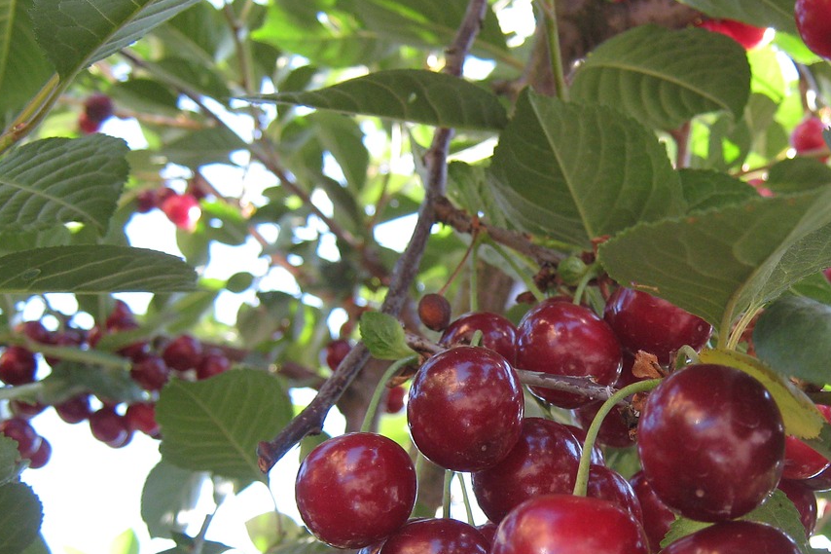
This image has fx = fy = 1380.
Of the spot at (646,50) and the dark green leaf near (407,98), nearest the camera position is the dark green leaf near (407,98).
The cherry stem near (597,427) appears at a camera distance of 19.0 cm.
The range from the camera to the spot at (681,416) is 17.3 cm.
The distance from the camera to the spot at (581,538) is 17.9 cm.
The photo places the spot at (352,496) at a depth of 21.1 cm.
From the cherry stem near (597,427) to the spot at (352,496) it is 4.4 cm.
